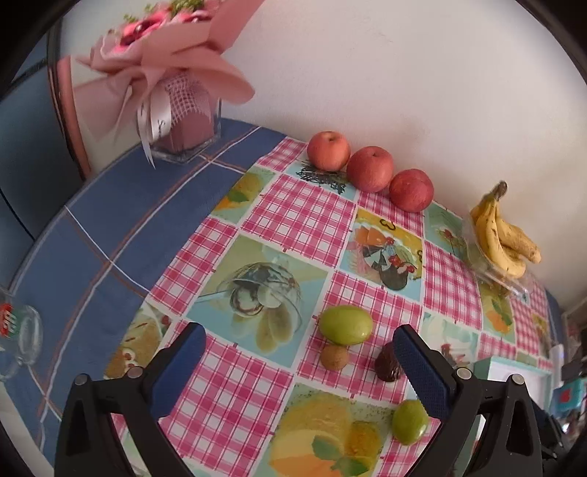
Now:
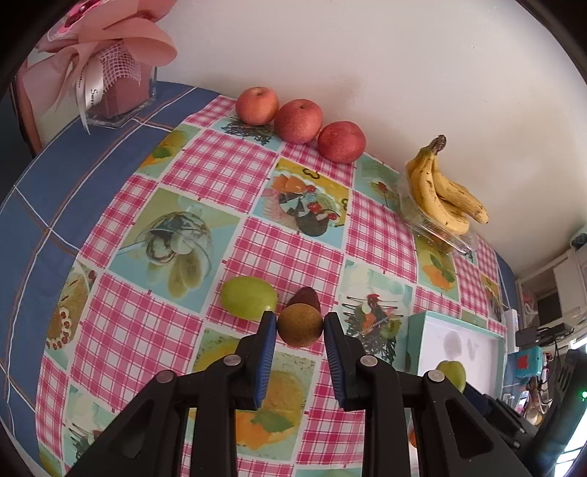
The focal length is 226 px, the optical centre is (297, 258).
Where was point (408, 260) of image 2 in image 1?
[475, 308]
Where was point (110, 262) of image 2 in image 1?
[188, 309]
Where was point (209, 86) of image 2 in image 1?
[274, 126]
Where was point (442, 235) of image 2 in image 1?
[502, 280]
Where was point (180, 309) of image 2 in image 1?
[269, 363]
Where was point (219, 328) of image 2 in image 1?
[310, 383]
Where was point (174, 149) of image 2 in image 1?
[251, 194]
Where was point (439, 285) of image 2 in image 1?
[499, 329]
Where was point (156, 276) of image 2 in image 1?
[242, 329]
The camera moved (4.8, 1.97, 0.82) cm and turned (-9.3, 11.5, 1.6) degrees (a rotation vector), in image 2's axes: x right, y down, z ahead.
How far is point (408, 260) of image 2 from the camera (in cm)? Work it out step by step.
Match in image 1: (475, 308)
Lens distortion: too large to triangulate
Depth by eye ≈ 31.0 cm
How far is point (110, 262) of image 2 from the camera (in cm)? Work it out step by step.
Match in image 1: (188, 309)
Lens distortion: too large to triangulate
Depth by eye ≈ 17.8 cm
